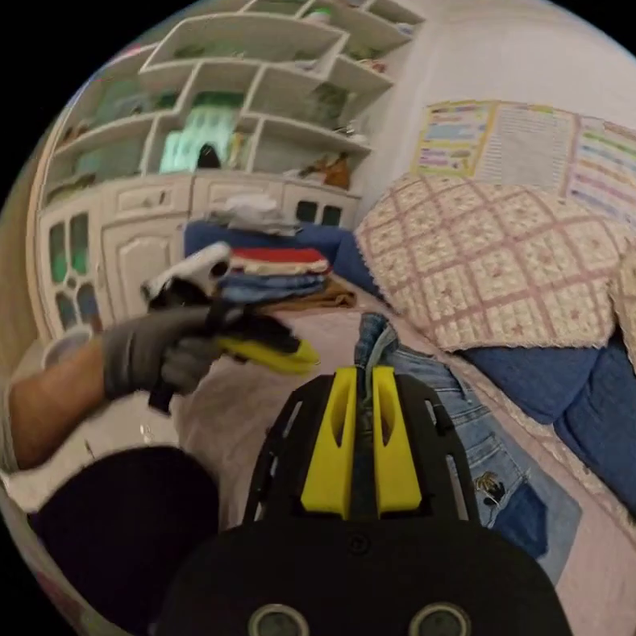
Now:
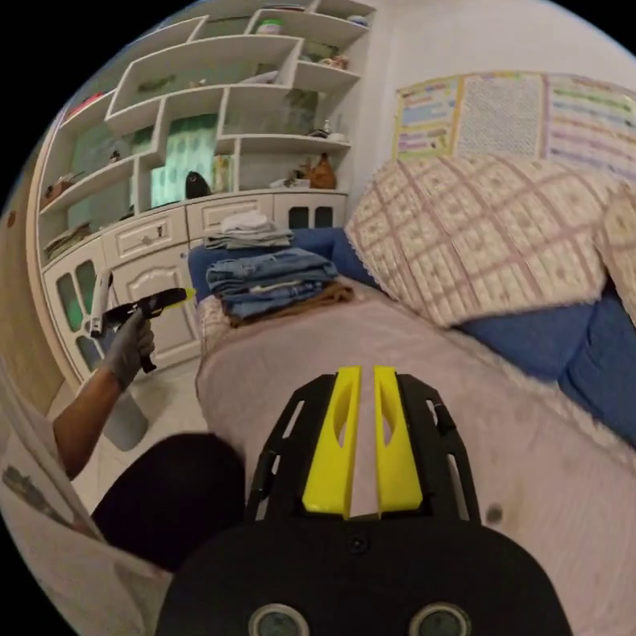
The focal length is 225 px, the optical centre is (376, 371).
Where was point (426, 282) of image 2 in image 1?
[436, 301]
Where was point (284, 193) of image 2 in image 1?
[296, 183]
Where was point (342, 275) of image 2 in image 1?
[344, 278]
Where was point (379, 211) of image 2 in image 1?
[394, 219]
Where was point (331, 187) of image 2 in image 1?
[344, 188]
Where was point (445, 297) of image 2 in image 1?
[454, 319]
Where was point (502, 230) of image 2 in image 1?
[522, 262]
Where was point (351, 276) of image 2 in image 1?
[354, 281]
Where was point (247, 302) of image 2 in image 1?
[241, 286]
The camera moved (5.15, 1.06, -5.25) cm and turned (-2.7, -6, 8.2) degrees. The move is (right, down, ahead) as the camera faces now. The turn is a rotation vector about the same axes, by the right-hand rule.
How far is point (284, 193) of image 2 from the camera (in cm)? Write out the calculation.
Same point in image 1: (296, 183)
Lens distortion: too large to triangulate
Depth: about 105.6 cm
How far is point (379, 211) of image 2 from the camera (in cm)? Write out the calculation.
Same point in image 1: (394, 219)
Lens distortion: too large to triangulate
Depth: about 80.5 cm
